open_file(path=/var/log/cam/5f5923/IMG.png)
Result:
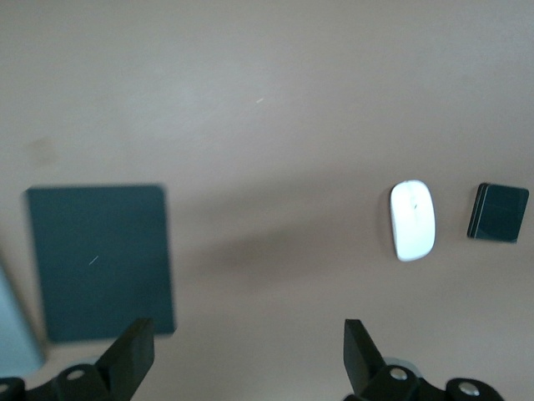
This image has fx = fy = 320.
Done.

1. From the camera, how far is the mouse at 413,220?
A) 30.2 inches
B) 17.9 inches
B) 17.9 inches
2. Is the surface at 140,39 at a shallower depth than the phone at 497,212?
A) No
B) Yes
B) Yes
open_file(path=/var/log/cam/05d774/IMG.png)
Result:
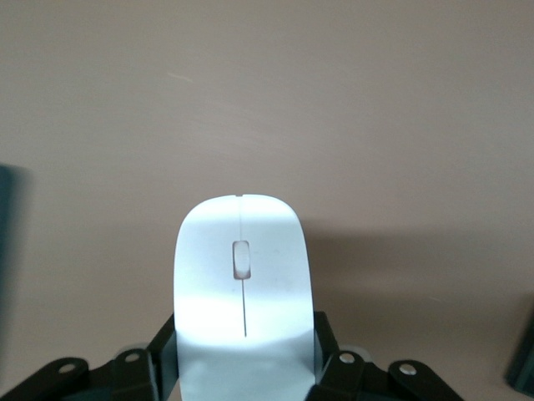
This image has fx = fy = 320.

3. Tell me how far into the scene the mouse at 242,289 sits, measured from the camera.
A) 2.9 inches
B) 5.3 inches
B) 5.3 inches
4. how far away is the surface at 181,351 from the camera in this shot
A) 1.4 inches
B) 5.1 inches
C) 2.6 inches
B) 5.1 inches
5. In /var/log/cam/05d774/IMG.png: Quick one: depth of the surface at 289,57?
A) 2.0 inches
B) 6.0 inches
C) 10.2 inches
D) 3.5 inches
C) 10.2 inches
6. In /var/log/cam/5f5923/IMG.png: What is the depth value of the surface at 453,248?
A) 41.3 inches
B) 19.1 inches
B) 19.1 inches
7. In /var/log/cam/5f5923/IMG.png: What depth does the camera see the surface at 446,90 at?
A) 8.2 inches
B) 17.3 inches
B) 17.3 inches
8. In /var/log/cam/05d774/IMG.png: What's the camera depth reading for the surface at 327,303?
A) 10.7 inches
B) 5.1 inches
A) 10.7 inches
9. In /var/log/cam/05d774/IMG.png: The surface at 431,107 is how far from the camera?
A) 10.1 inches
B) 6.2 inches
A) 10.1 inches
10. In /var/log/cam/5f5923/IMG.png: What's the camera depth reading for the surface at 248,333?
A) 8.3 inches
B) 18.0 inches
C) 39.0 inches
B) 18.0 inches
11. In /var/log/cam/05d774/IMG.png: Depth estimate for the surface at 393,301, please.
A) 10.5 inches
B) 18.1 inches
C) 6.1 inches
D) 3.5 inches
A) 10.5 inches
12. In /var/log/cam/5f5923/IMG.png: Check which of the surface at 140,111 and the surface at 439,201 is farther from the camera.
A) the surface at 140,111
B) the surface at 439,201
B) the surface at 439,201
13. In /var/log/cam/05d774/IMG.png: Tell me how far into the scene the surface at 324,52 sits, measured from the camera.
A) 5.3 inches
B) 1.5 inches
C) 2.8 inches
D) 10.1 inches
D) 10.1 inches
